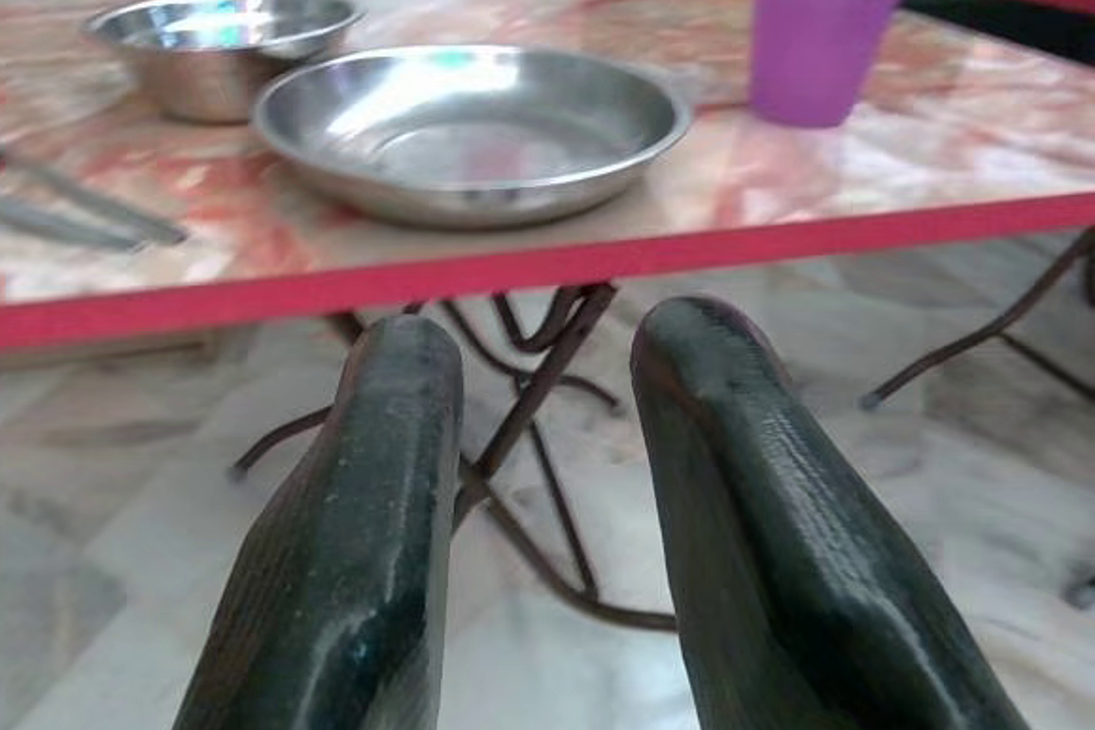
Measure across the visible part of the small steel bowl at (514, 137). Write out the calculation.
Real span ≈ 17.4 cm
Edges: (263, 137), (679, 137)
Apparent span = 679 − 263 = 416 px
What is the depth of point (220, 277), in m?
0.278
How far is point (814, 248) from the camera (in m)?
0.322
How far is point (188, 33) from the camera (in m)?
0.460
